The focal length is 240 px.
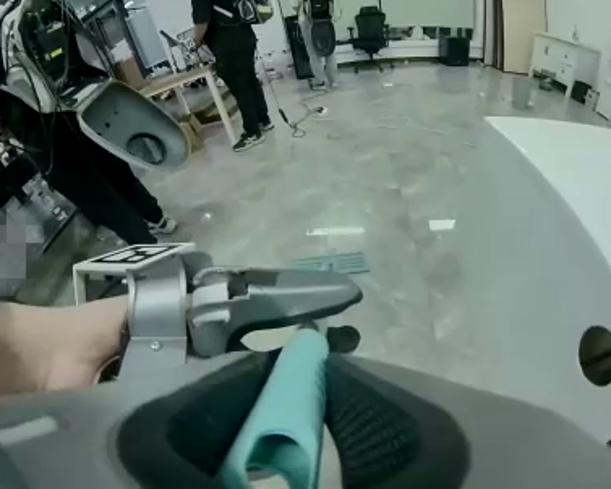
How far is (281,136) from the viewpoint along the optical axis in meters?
2.009

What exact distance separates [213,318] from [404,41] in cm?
496.7

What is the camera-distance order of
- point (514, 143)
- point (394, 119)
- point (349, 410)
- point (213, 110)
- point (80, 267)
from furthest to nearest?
point (213, 110) > point (394, 119) > point (514, 143) > point (80, 267) > point (349, 410)

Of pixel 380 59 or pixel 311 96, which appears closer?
pixel 311 96

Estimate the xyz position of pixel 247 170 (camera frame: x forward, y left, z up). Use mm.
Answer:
(1710, 427, 540)

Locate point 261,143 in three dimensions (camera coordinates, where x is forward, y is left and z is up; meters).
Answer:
(1.987, 0.376, 0.876)

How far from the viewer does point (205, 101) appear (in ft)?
9.542

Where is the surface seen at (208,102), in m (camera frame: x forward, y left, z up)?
(2.822, 1.292, 1.888)

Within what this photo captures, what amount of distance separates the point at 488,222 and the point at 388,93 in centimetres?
245.3

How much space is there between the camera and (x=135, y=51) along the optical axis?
3.419 metres

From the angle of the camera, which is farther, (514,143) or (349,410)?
(514,143)

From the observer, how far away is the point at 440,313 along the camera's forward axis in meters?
0.799

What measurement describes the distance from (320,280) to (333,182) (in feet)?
4.369

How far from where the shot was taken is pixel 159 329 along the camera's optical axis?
0.360 ft

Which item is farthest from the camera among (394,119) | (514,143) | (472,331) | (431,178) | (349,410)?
(394,119)

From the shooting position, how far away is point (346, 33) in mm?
3238

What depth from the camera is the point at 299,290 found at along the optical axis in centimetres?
15.1

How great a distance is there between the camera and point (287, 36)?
10.316 feet

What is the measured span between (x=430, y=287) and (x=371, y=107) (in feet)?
6.518

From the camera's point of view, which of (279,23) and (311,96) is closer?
(311,96)

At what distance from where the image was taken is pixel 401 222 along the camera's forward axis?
111.8cm

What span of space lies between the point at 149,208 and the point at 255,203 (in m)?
0.632

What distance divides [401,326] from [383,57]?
449.6 centimetres
